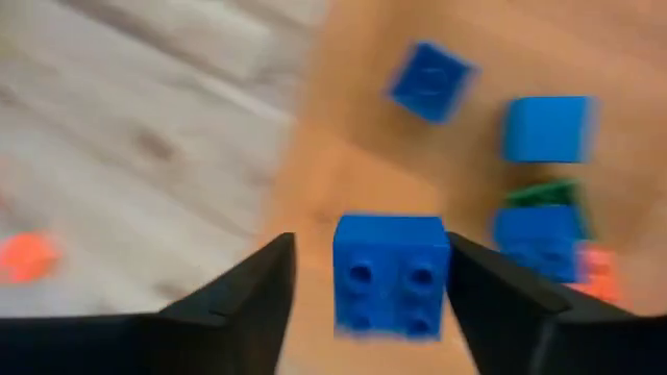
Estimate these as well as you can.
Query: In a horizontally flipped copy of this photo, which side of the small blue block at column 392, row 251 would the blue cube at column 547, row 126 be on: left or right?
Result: left
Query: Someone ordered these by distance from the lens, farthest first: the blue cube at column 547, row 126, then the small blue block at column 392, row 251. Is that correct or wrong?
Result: correct
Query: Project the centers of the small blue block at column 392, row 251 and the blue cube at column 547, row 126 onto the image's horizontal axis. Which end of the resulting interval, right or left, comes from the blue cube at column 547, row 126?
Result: right
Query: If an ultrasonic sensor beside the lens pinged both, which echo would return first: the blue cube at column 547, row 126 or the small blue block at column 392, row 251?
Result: the small blue block
